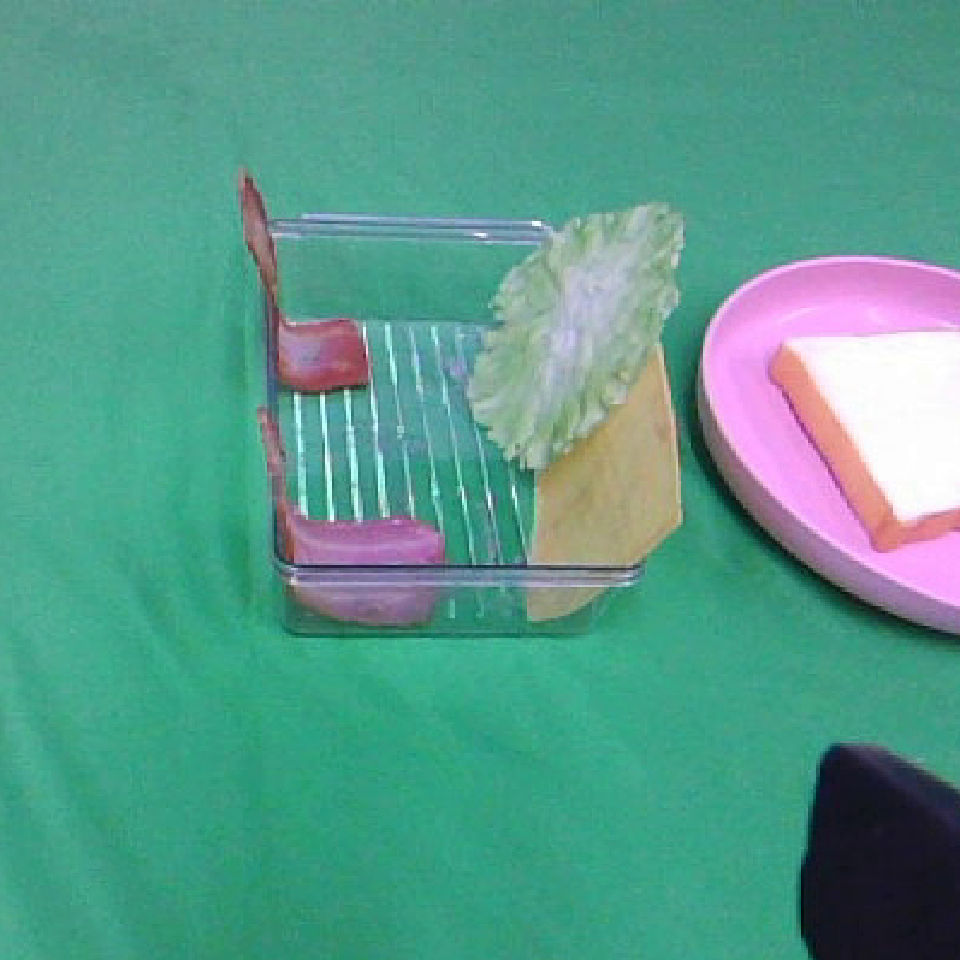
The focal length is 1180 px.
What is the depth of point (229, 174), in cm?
60.3
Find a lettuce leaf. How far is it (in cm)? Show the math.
Pixel: (583, 306)
Opposite edges: (506, 458), (631, 208)
Span in the image = √((631 - 506)² + (458 - 208)²) = 280 px
Real span ≈ 11.3 cm
Distance from the camera = focal length × real span / span in the image = 1180 × 11.3 / 280 = 47.6 cm
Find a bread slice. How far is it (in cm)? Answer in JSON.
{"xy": [946, 431], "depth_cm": 50.3}
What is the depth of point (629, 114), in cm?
67.3
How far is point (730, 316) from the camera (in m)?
0.540
